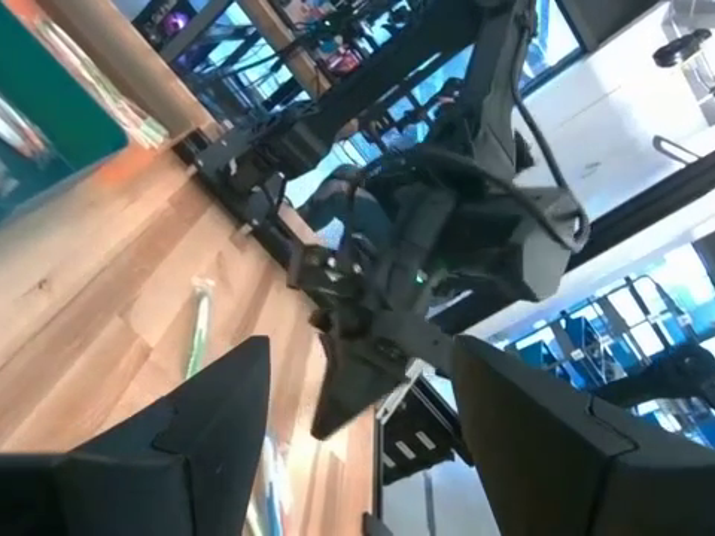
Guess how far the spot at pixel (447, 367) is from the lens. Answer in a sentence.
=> The depth is 295 mm.
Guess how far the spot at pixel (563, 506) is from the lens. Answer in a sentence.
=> The depth is 68 mm.
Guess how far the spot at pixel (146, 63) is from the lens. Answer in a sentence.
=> The depth is 619 mm.
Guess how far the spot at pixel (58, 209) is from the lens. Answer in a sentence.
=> The depth is 410 mm.
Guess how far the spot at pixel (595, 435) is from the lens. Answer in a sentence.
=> The depth is 65 mm.
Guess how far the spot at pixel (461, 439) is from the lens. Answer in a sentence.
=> The depth is 842 mm.
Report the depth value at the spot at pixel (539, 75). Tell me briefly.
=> Depth: 4269 mm.
